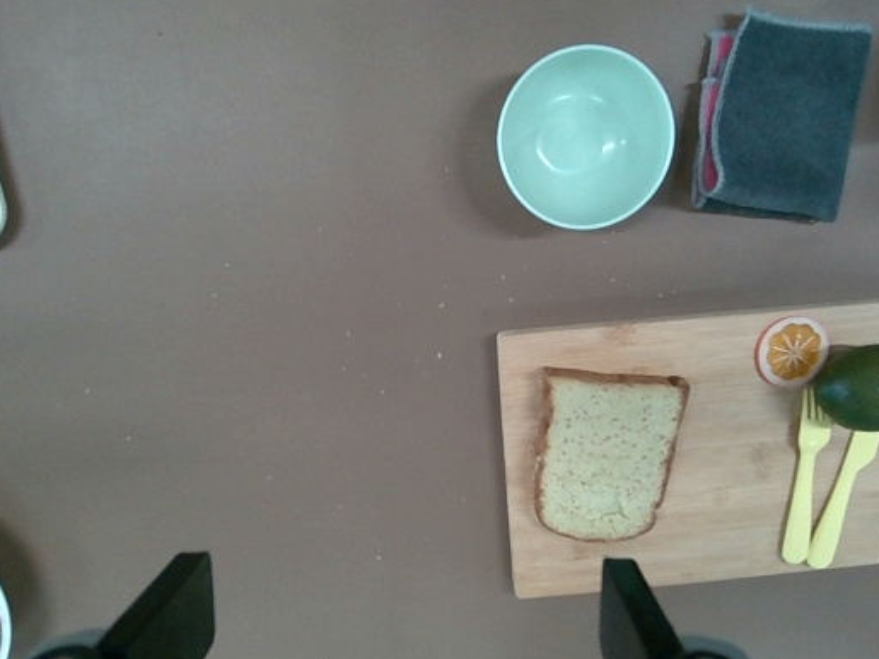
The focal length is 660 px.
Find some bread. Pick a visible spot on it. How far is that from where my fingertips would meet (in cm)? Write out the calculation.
Where the fingertips would meet: pixel (412, 572), depth ~ 16.4 cm
Bread: pixel (606, 444), depth ~ 51.9 cm
Ahead = object depth - fingertip depth = 51.9 - 16.4 = 35.5 cm
Right of the fingertips ~ 12.9 cm
Down from the fingertips ~ 2.9 cm
Straight-line distance = sqrt(ahead**2 + right**2 + down**2) = sqrt(35.5**2 + 12.9**2 + 2.9**2) = 37.9 cm
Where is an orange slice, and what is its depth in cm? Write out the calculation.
Pixel: (791, 350)
Edges: (756, 351), (826, 351)
Apparent span = 826 - 756 = 70 px
Real span ~ 5.6 cm
Distance from the camera = focal length * real span / apparent span = 660 * 5.6 / 70 = 52.8 cm
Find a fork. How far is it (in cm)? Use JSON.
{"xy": [814, 431], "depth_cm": 53.1}
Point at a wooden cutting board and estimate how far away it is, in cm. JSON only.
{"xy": [722, 509], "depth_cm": 55.8}
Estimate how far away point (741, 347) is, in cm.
52.2
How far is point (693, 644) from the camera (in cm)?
60.1
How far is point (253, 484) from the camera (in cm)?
55.3
